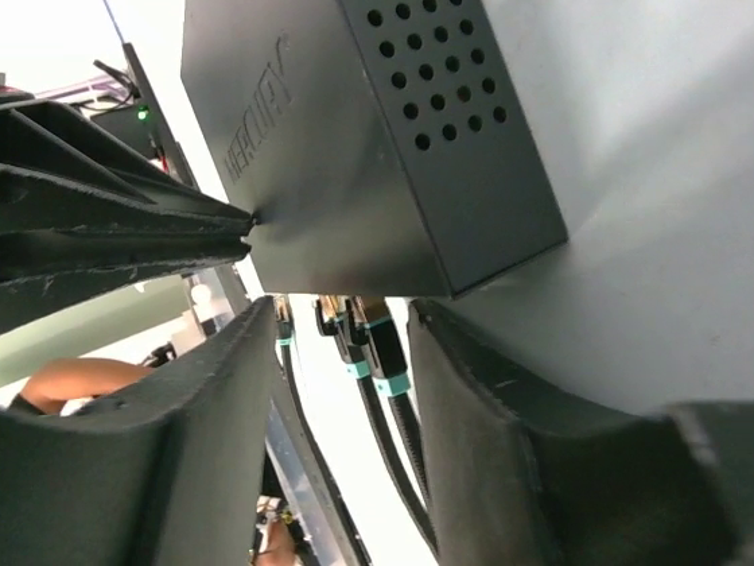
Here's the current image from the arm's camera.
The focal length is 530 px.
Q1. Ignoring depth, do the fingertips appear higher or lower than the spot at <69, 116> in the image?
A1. lower

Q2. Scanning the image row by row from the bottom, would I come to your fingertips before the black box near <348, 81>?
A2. yes

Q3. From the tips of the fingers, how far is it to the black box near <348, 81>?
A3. about 3.0in

